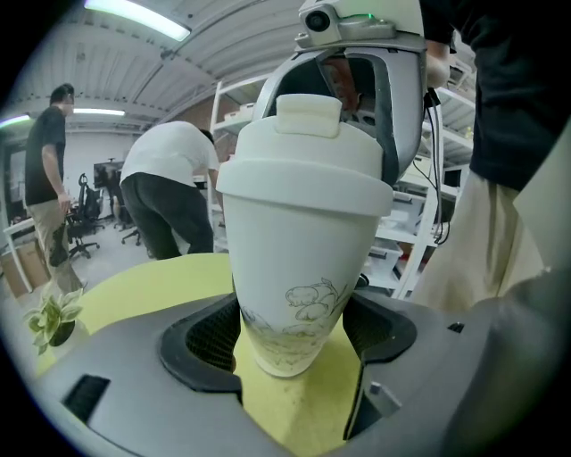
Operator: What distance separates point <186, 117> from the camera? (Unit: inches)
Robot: 77.5
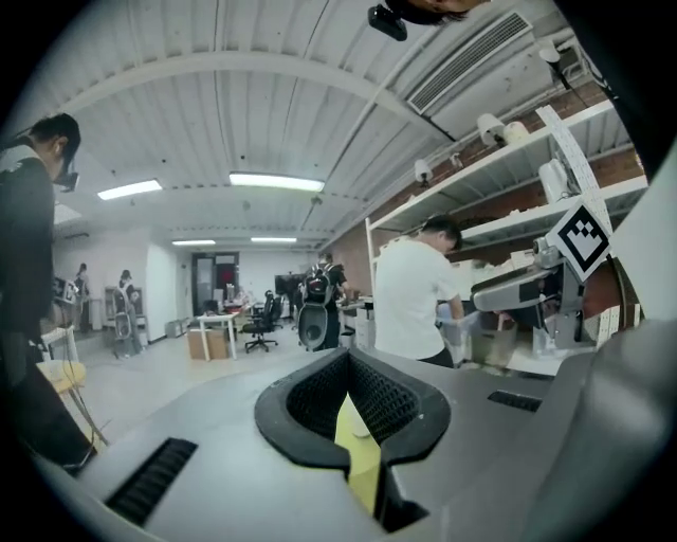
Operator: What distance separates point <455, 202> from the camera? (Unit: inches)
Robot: 52.1
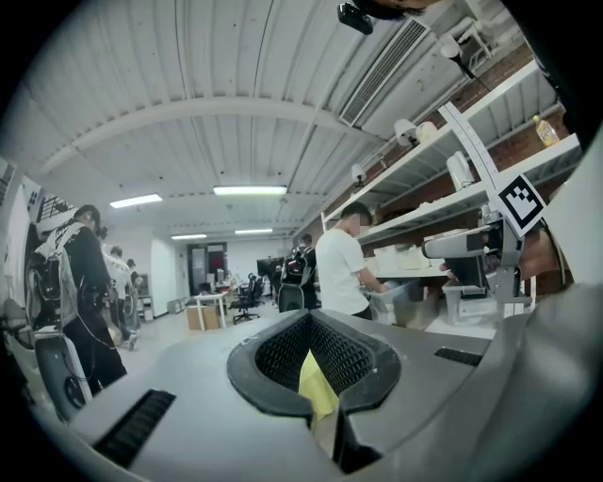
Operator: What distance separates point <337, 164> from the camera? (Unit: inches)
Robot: 95.0
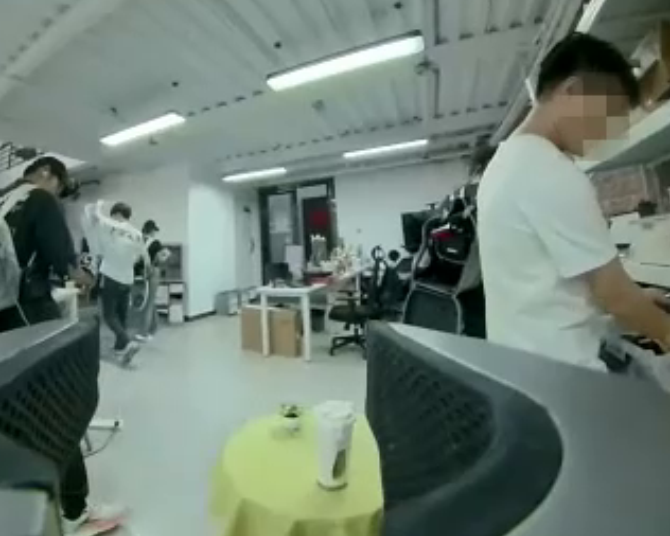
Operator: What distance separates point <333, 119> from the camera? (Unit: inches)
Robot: 158.6
